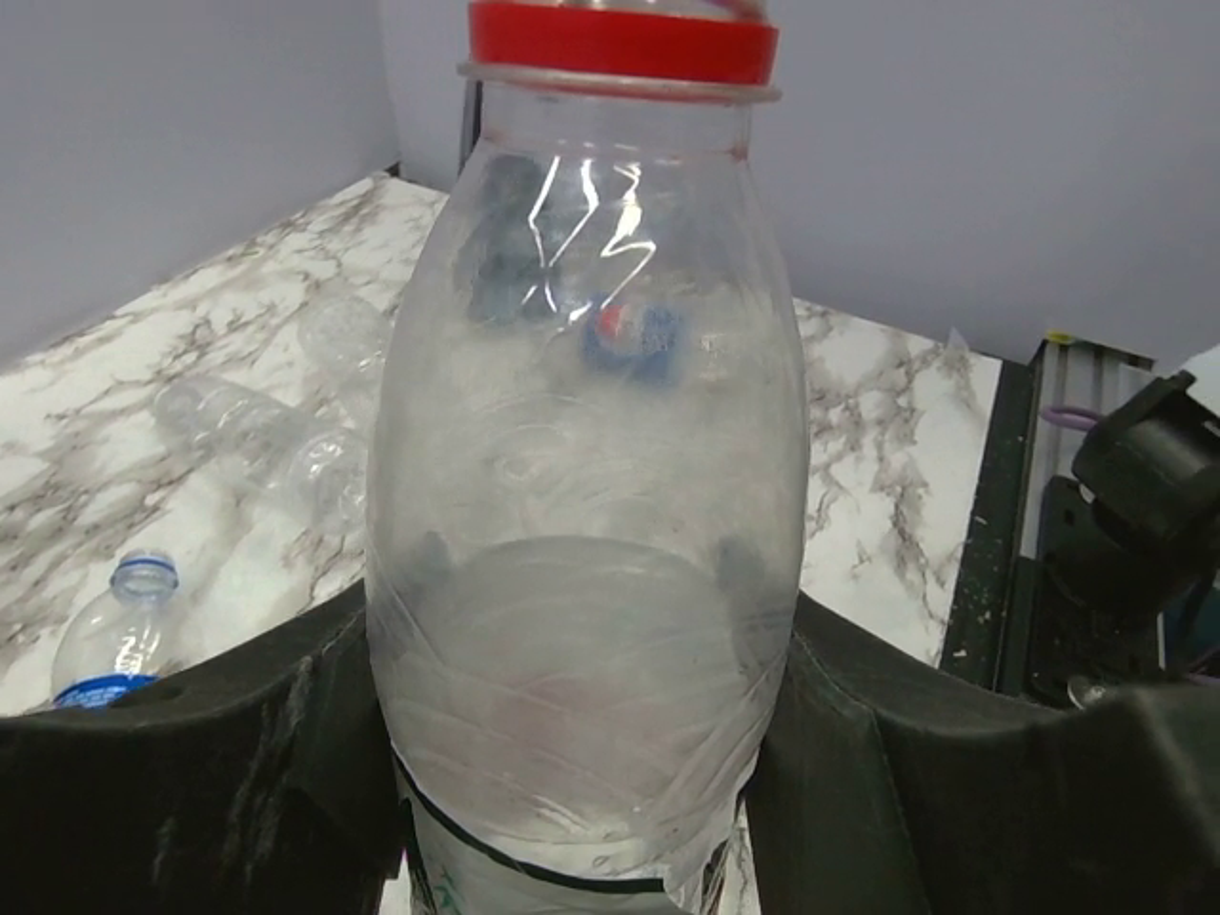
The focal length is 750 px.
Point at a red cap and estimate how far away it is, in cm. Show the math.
Position in the image: (578, 39)
Endpoints: (472, 31), (774, 55)
Apparent size = sqrt((774 - 472)^2 + (55 - 31)^2) = 303 px
Real size: about 2.9 cm
Depth = focal length * real size / apparent size = 750 * 2.9 / 303 = 7.2 cm
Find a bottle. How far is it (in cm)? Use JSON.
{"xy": [111, 649], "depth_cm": 37.5}
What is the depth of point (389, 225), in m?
0.775
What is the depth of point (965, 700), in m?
0.074
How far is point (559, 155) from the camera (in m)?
0.071
